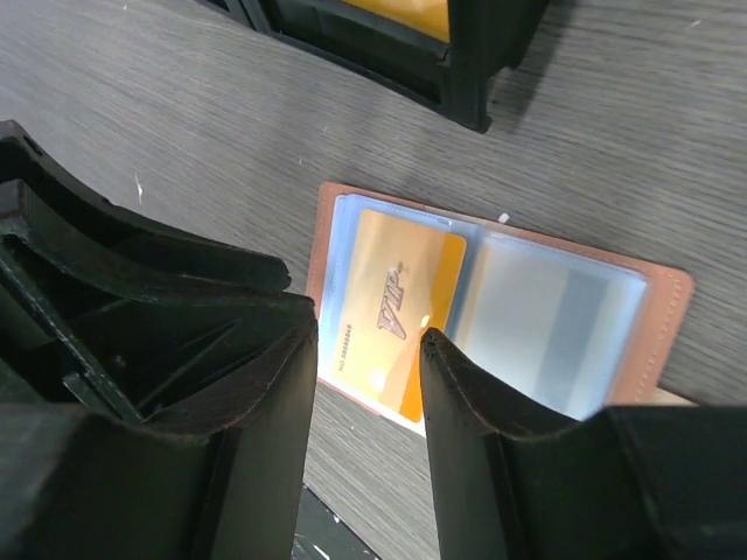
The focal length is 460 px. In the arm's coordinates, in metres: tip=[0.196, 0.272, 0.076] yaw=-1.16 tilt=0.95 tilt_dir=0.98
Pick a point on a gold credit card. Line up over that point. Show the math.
Gold credit card: at (405, 265)
Going straight down, the gripper lands at: (442, 312)
Gap right in the image: about -0.017 m
Gap up in the image: about 0.018 m
Image right, in the arm's axes = (cos(yaw), sin(yaw)) = (cos(-1.16), sin(-1.16)) = (0.399, -0.917)
Image up, in the arm's axes = (-sin(yaw), cos(yaw)) = (0.917, 0.399)
Move = gap right * image right + gap up * image up = -0.017 * (0.399, -0.917) + 0.018 * (0.917, 0.399) = (0.010, 0.023) m
Target = tip + move = (0.196, 0.272) + (0.010, 0.023) = (0.206, 0.295) m
Length of the move = sqrt(0.010^2 + 0.023^2) = 0.025 m
Already lined up (within 0.02 m)? 0.025 >= 0.02, so no
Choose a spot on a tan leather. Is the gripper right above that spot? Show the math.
Tan leather: at (670, 285)
Going straight down, the gripper lands at: (442, 312)
Gap right in the image: about 0.080 m
Gap up in the image: about 0.018 m
Image right, in the arm's axes = (cos(yaw), sin(yaw)) = (cos(-1.16), sin(-1.16)) = (0.399, -0.917)
Image up, in the arm's axes = (-sin(yaw), cos(yaw)) = (0.917, 0.399)
Move = gap right * image right + gap up * image up = 0.080 * (0.399, -0.917) + 0.018 * (0.917, 0.399) = (0.048, -0.066) m
Target = tip + move = (0.196, 0.272) + (0.048, -0.066) = (0.244, 0.206) m
Length of the move = sqrt(0.048^2 + (-0.066)^2) = 0.082 m
Lined up (within 0.02 m)? 0.082 >= 0.02, so no
